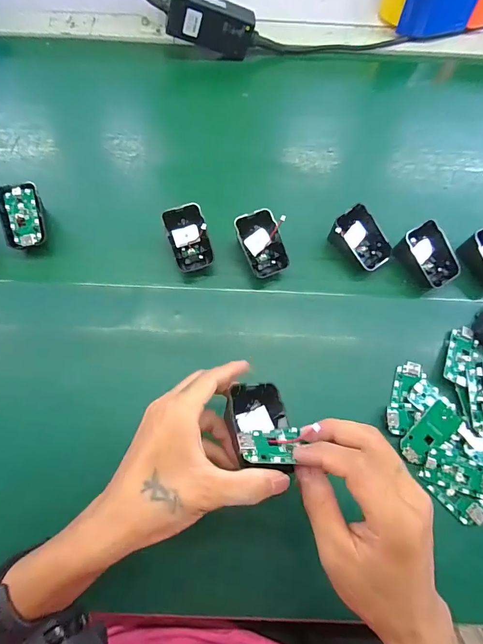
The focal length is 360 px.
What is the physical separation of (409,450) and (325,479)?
5.78 inches

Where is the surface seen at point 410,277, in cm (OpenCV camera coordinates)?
(19.3, -5.1, 42.1)

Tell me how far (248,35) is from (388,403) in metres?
0.519

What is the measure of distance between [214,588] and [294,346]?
26.6 cm

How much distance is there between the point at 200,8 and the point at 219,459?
1.812 ft

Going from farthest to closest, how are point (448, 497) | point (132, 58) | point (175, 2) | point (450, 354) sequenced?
point (132, 58) → point (175, 2) → point (450, 354) → point (448, 497)

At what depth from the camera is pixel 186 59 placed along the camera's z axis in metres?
0.583

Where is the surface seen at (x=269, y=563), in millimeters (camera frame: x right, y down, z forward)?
(29, 262, 388)

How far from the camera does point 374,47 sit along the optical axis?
0.559 metres

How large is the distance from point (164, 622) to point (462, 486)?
31.7 cm

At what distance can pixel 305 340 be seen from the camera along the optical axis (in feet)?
1.222

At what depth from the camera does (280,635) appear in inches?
14.89

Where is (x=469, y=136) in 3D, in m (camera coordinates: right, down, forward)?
(0.317, -0.258, 0.518)

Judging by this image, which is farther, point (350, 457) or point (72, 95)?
point (72, 95)

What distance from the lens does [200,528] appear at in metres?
0.388

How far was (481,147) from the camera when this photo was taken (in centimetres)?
50.5

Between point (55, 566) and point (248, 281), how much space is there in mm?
311

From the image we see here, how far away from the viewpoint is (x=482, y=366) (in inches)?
14.58

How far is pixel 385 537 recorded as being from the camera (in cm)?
20.6

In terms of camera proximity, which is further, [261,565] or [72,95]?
[72,95]

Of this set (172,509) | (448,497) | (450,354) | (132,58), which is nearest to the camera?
(172,509)

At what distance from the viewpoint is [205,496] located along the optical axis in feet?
0.733
